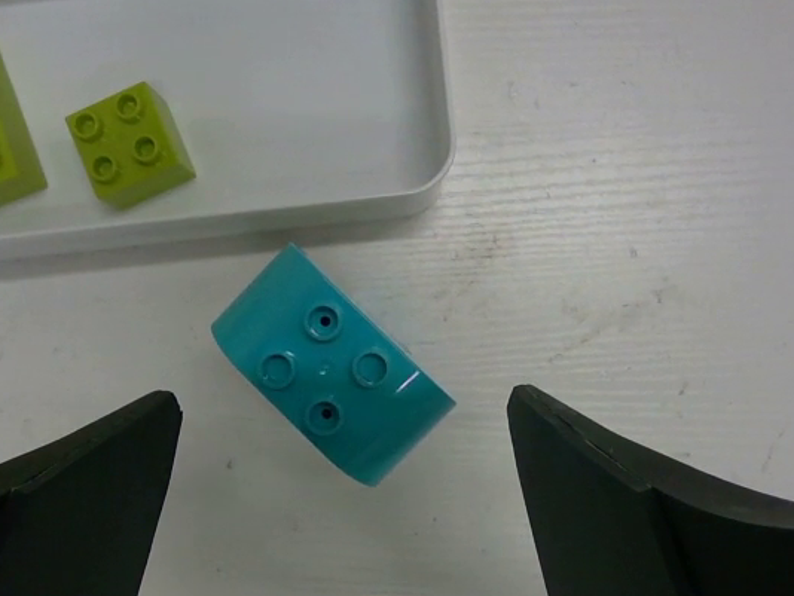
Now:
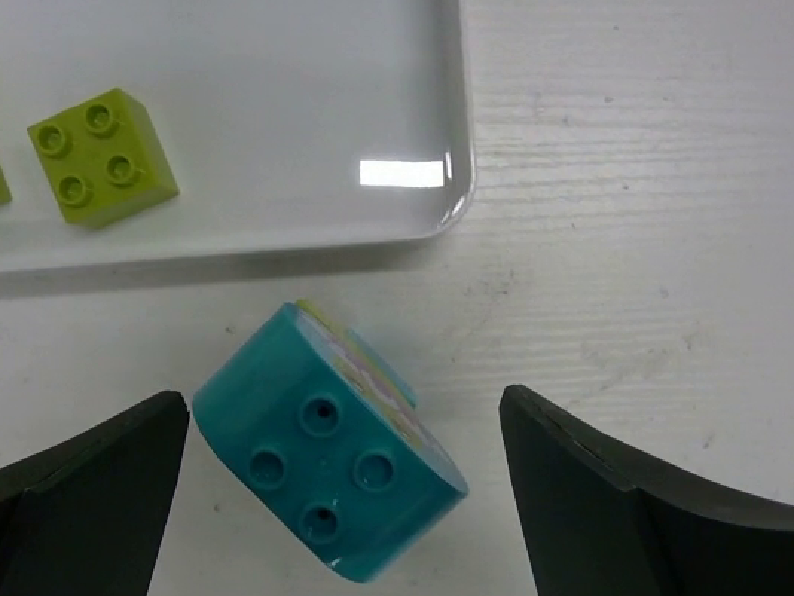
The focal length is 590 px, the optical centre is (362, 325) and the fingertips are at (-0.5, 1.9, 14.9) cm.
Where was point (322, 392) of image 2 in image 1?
[324, 301]
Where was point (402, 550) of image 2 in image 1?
[401, 455]
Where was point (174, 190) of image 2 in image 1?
[192, 173]
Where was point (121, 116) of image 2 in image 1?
[147, 105]
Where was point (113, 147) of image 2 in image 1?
[140, 130]
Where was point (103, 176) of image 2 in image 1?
[130, 154]
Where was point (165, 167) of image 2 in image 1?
[184, 152]
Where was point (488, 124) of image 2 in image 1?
[467, 108]
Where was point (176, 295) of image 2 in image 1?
[193, 267]
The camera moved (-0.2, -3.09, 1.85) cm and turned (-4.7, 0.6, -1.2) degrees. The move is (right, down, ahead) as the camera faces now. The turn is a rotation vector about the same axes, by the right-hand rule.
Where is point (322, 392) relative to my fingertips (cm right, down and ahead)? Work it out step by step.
Match in image 1: (324, 301)
Lens distortion: small
With the camera's turn undone = (324, 301) rotated by (4.7, -0.6, 1.2) degrees = (319, 251)
Parallax in y = 251 - 392 = -141 px
Pixels from centre = 251 - 325 = -74 px
Depth = (focal length · move down - pixels from centre · move ahead) / parallax = (590 · (-3.09) - (-74) · 1.85) / (-141) = (-1823.1 - (-136.9)) / (-141) = -1686.2 / (-141) = 12.0 cm
Right of the camera = (x - centre x) · depth / focal length = (322 - 362) · 12.0 / 590 = -0.8 cm
Down from the camera = (y - centre y) · depth / focal length = (392 - 325) · 12.0 / 590 = 1.4 cm
From the fingertips = (right, down, depth) - fingertips = (-0.8, 1.4, 12.0) - (-0.5, 1.9, 14.9) = (-0.3, -0.5, -2.9) cm
Between the fingers? no
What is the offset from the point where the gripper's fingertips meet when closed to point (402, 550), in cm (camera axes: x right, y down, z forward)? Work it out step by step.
Match in image 1: (401, 455)
Lens distortion: small
With the camera's turn undone = (401, 455) rotated by (4.7, -0.6, 1.2) degrees = (392, 406)
Parallax in y = 406 - 550 = -144 px
Pixels from centre = 406 - 325 = 81 px
Depth = (focal length · move down - pixels from centre · move ahead) / parallax = (590 · (-3.09) - 81 · 1.85) / (-144) = (-1823.1 - 149.85) / (-144) = -1972.95 / (-144) = 13.7 cm
Right of the camera = (x - centre x) · depth / focal length = (402 - 362) · 13.7 / 590 = 0.9 cm
Down from the camera = (y - centre y) · depth / focal length = (550 - 325) · 13.7 / 590 = 5.2 cm
From the fingertips = (right, down, depth) - fingertips = (0.9, 5.2, 13.7) - (-0.5, 1.9, 14.9) = (1.4, 3.3, -1.2) cm
Between the fingers? maybe
